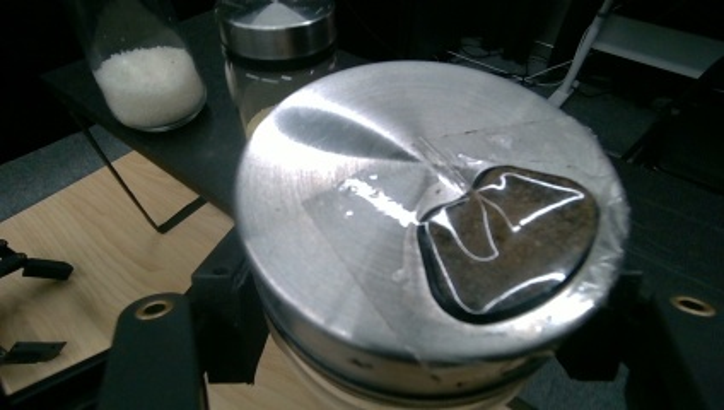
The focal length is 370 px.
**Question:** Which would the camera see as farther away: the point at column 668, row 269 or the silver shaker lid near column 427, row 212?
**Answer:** The point at column 668, row 269 sits farther back.

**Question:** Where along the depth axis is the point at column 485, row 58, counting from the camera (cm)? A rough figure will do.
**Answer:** It's roughly 210 centimeters from the lens.

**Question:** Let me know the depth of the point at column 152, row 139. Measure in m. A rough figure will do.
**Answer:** Approximately 0.27 meters.

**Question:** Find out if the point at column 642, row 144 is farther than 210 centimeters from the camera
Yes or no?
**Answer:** no

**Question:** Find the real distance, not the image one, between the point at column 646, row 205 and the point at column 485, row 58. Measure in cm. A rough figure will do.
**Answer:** Estimated: 210 centimeters.

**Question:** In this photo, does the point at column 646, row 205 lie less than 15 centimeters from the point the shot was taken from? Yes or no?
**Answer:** no

